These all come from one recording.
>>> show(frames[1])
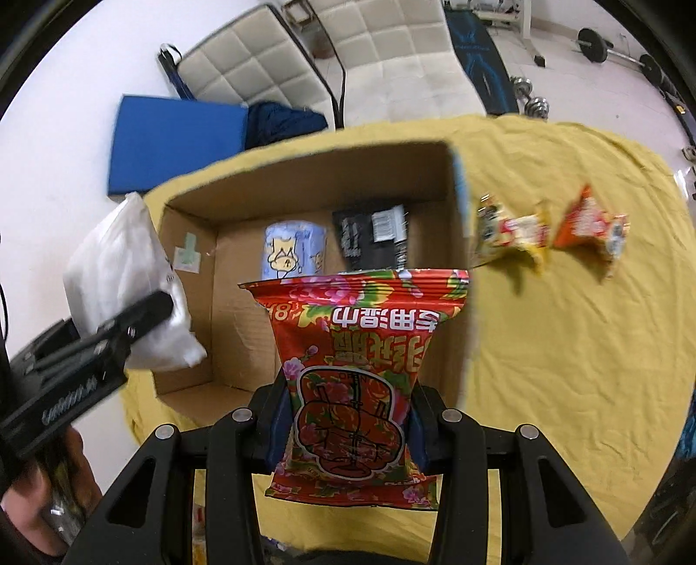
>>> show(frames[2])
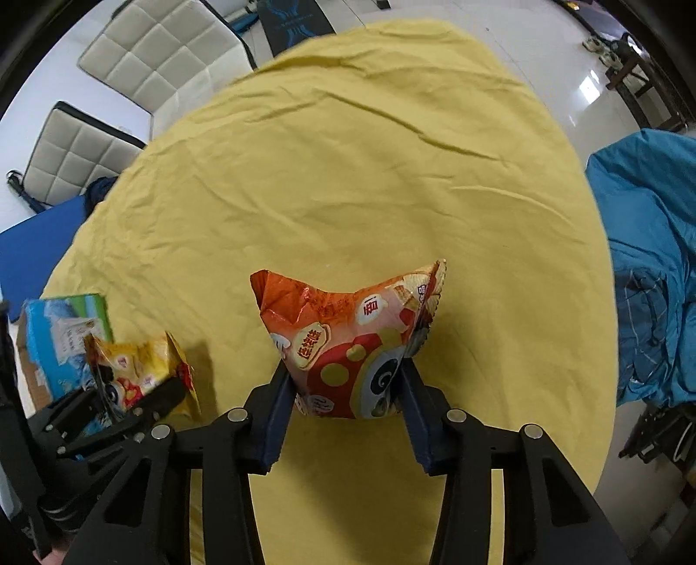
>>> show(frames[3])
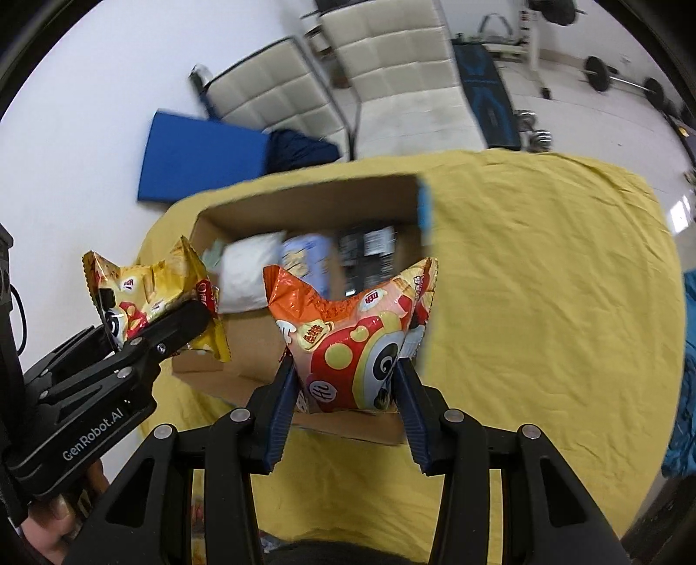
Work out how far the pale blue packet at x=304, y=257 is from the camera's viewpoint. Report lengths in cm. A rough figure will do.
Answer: ~36 cm
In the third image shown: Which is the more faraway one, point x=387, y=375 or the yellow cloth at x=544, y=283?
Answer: The yellow cloth at x=544, y=283
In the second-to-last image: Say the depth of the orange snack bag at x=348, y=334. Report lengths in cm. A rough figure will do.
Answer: ~9 cm
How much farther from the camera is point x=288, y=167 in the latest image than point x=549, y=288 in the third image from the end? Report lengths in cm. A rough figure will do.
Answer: 58 cm
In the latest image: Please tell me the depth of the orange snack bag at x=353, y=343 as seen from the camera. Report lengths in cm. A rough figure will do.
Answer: ~10 cm
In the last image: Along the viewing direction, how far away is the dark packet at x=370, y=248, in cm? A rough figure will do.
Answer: ~33 cm
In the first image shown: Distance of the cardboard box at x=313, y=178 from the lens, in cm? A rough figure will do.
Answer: ~26 cm
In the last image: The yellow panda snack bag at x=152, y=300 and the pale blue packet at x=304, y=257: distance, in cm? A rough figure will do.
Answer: ~25 cm
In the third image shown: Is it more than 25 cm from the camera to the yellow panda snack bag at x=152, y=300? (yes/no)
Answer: No
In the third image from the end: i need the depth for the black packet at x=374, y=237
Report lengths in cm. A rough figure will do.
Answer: ~27 cm
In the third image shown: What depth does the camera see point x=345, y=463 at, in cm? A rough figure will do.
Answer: ~31 cm
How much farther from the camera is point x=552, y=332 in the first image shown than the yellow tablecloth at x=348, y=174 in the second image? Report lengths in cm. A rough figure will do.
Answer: 7 cm
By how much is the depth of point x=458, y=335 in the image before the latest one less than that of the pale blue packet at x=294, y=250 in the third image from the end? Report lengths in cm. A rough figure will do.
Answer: 15 cm
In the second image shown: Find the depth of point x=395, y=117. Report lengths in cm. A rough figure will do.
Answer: ~13 cm
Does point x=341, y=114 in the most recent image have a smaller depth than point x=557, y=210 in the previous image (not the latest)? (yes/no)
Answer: No
